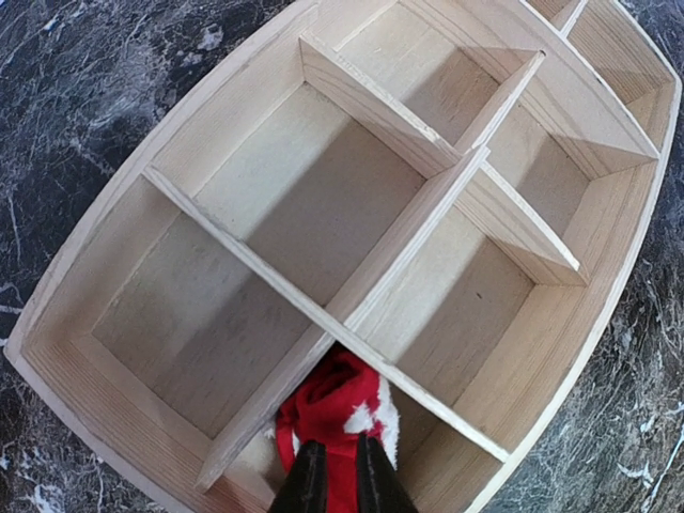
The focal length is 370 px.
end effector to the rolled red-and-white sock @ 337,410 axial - 0.015 m.
